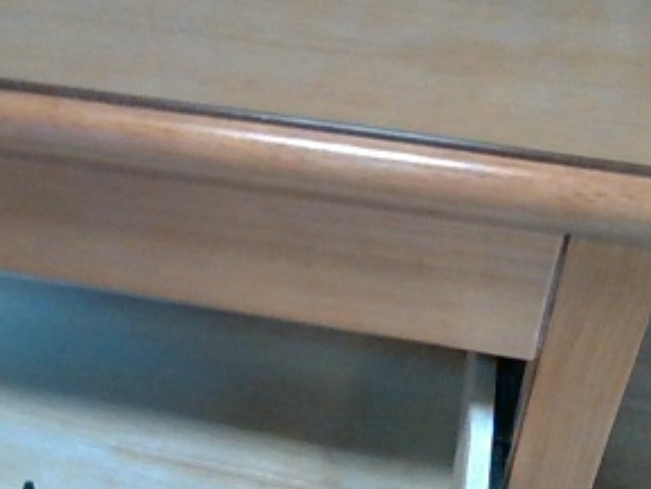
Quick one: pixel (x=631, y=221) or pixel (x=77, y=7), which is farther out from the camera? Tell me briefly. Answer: pixel (x=77, y=7)
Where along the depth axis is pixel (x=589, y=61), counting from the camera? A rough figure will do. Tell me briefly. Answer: About 403 millimeters from the camera.
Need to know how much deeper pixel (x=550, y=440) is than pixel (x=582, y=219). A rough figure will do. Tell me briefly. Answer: Close to 66 millimeters.
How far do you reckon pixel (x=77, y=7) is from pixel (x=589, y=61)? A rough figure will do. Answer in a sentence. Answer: I'd say 233 millimeters.
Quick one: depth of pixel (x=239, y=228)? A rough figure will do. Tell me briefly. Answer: About 353 millimeters from the camera.
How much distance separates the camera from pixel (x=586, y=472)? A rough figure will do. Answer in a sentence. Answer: I'd estimate 383 millimeters.
